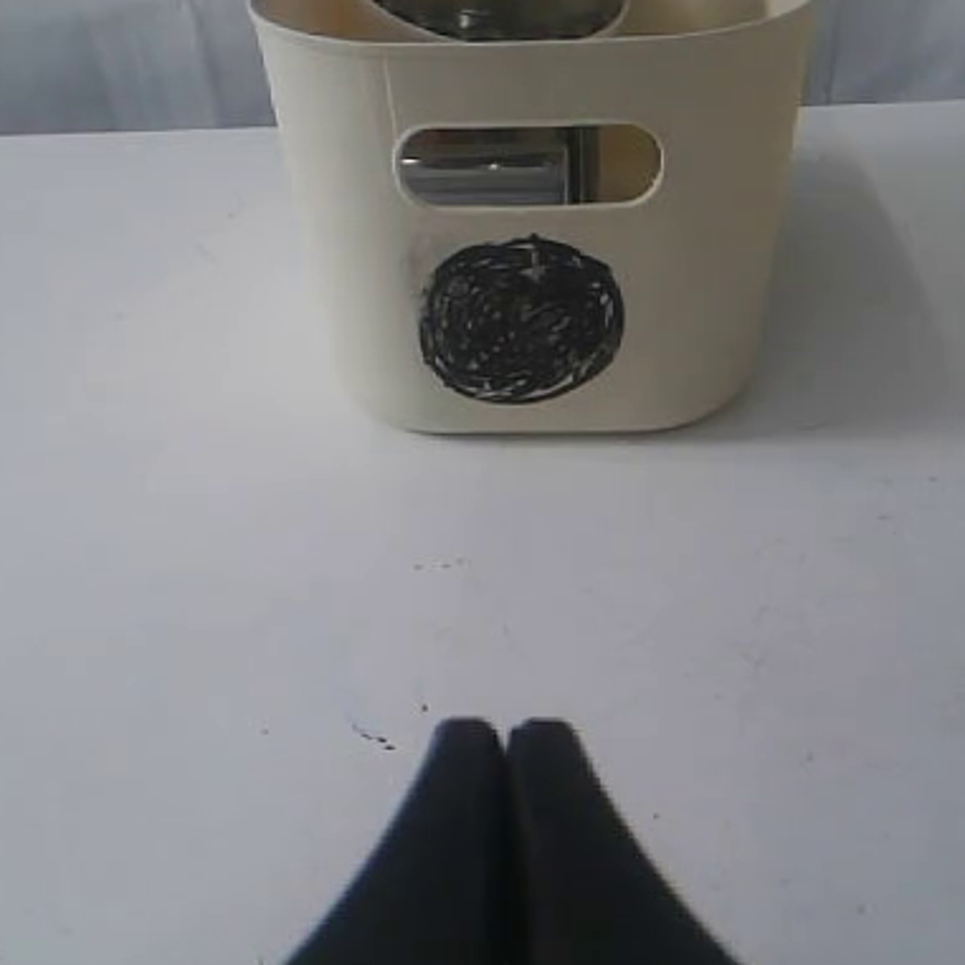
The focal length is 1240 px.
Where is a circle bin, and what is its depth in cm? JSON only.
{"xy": [601, 312], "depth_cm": 40.4}
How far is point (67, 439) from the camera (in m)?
0.454
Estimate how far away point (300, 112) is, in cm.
37.4
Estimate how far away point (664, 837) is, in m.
0.299
